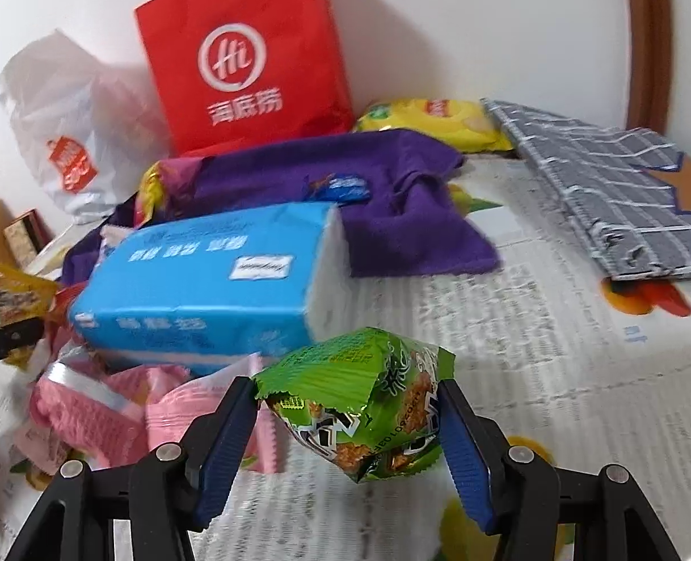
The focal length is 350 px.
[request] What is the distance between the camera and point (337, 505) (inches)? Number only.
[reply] 4.7
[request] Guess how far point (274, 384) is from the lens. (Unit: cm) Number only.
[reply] 10.2
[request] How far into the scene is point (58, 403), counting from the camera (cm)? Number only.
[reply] 11.7
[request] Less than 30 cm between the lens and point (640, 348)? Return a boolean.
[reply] True
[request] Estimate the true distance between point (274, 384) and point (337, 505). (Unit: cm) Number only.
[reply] 6.3
